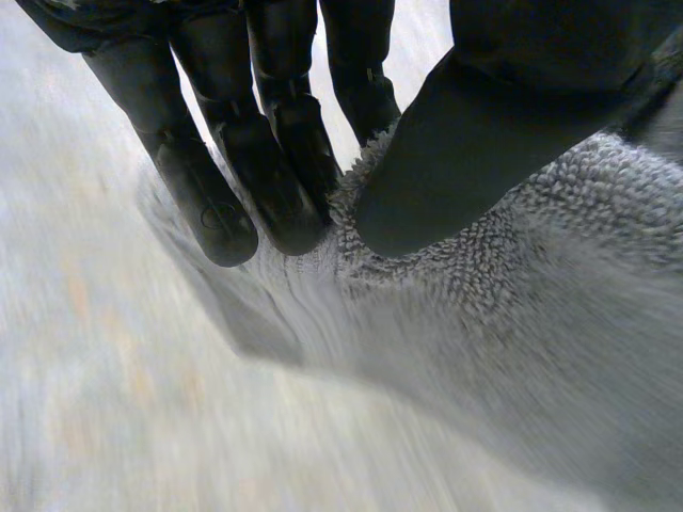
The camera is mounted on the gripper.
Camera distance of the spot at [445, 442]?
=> 21.8 inches
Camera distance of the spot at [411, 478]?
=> 21.1 inches
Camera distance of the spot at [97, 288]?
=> 22.6 inches
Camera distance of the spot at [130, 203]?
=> 24.5 inches
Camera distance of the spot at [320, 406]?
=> 21.8 inches
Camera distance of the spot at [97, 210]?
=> 24.1 inches
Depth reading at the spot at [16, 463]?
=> 19.6 inches
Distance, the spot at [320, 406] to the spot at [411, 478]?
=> 5.8 inches
